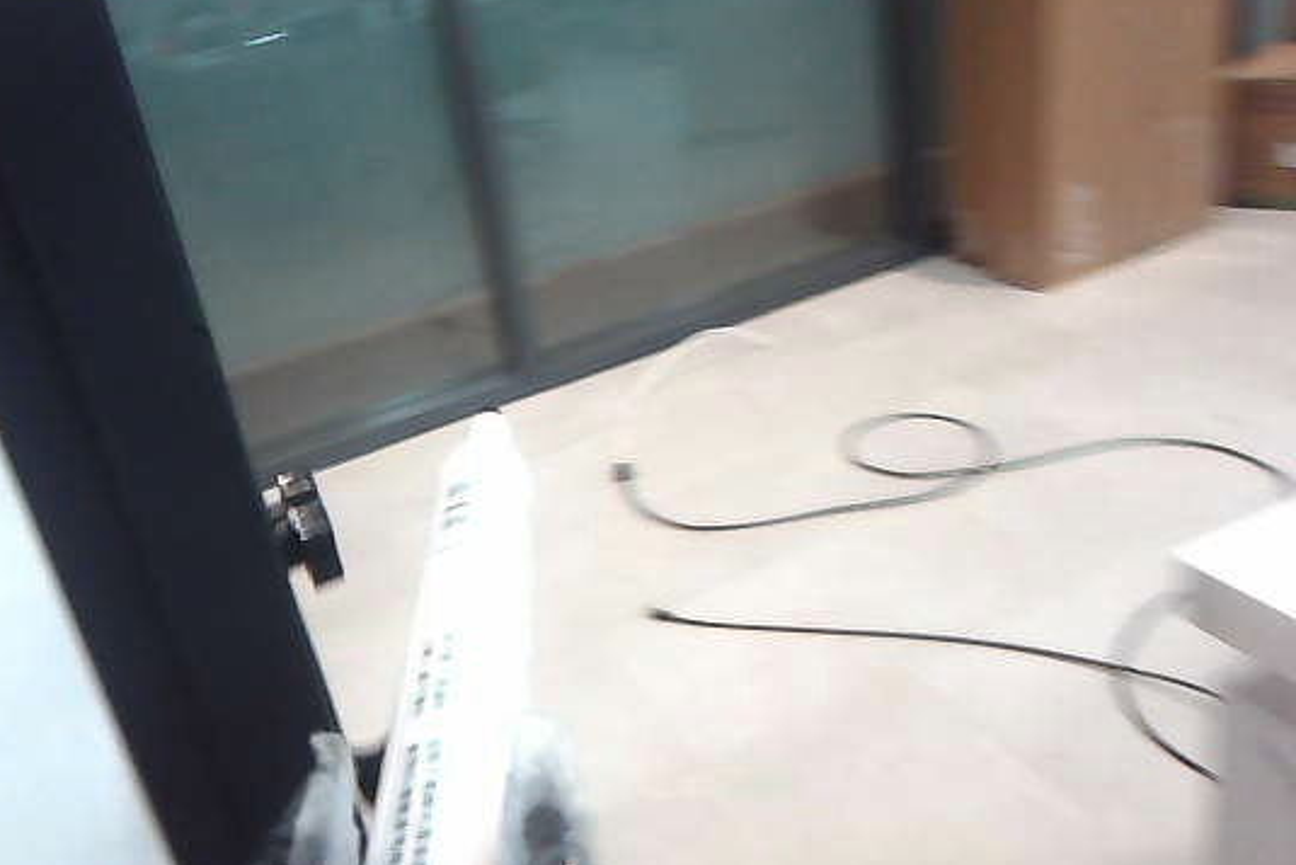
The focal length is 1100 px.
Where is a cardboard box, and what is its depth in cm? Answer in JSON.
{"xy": [1091, 30], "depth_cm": 230.2}
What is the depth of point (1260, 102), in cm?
262.3
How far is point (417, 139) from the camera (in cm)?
217.8
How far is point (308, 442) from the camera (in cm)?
224.9
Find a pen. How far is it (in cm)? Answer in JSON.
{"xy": [454, 669], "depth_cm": 11.7}
